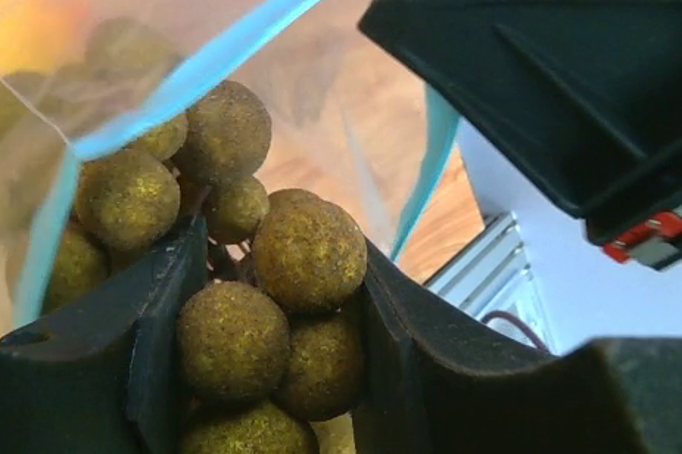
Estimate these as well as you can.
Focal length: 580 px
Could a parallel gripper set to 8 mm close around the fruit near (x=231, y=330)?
Nope.
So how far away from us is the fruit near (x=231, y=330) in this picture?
Approx. 95 mm.
